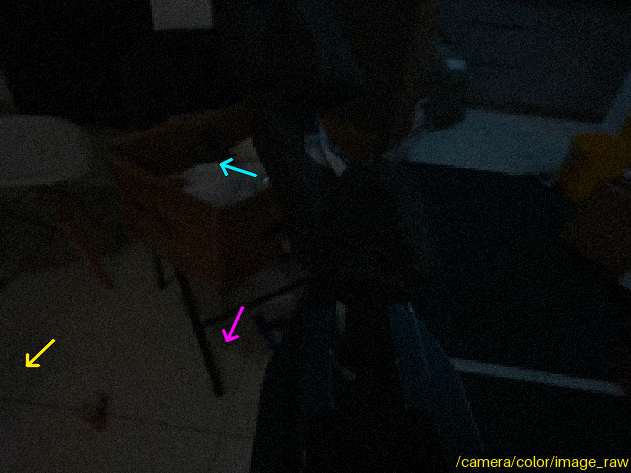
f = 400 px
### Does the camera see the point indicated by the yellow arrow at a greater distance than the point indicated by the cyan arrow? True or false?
True

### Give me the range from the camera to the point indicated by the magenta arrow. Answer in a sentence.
Seen from the camera, the point indicated by the magenta arrow lies at a depth of 100.5 centimeters.

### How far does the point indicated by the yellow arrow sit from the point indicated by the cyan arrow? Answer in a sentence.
The point indicated by the cyan arrow and the point indicated by the yellow arrow sit about 68.8 centimeters from each other.

